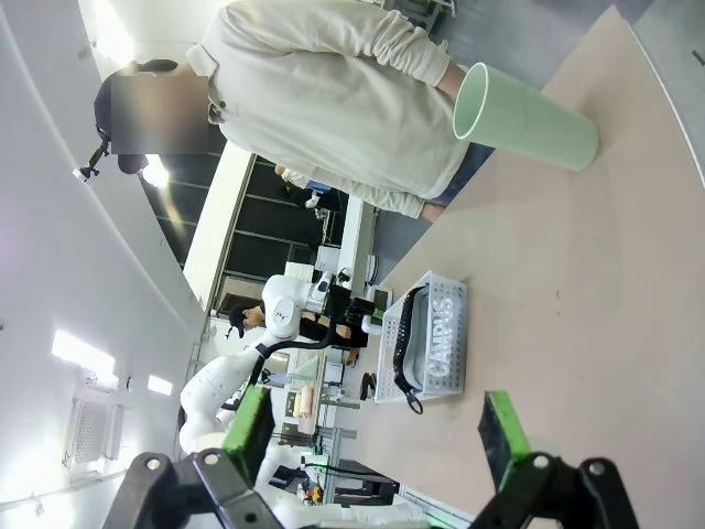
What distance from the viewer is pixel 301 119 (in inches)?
29.93

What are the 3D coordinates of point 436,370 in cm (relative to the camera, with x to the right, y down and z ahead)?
(12.9, 13.4, 55.4)

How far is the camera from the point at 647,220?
0.276 metres

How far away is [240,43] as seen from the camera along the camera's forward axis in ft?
2.120

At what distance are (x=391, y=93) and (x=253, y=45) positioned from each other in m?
0.279

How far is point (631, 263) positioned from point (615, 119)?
0.488 ft

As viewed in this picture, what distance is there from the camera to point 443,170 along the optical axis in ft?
2.770

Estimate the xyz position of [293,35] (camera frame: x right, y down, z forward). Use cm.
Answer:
(-9.6, -43.6, 63.3)

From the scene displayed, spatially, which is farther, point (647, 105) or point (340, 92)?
point (340, 92)

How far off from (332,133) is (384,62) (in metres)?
0.187

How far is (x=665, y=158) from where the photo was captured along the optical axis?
251 mm

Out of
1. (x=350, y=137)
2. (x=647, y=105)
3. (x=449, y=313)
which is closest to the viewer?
(x=647, y=105)

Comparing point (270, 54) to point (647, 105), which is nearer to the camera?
point (647, 105)

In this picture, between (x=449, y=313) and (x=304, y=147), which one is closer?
(x=449, y=313)

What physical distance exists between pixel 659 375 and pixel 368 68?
0.692 metres

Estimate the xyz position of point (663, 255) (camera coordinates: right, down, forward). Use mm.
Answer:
(255, -18, 252)

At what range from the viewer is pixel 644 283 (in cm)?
27.1

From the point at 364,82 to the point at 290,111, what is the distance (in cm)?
15.6

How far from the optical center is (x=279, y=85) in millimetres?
702

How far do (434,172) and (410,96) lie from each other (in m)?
0.185

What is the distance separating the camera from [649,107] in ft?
0.874

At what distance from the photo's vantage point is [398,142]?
788 millimetres

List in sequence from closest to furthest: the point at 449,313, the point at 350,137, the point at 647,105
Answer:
the point at 647,105
the point at 449,313
the point at 350,137
